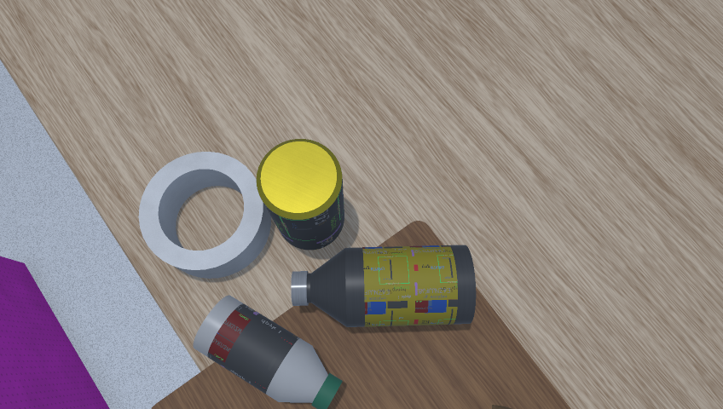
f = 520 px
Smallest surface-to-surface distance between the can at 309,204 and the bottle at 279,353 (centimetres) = 7
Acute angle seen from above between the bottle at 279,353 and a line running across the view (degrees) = 30
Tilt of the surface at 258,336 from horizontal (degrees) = 24
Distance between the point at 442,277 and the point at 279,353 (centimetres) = 15
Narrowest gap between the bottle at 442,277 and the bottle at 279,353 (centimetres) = 2
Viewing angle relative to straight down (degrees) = 17
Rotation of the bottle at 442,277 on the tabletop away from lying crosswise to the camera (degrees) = 2
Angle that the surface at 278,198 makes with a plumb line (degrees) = 90
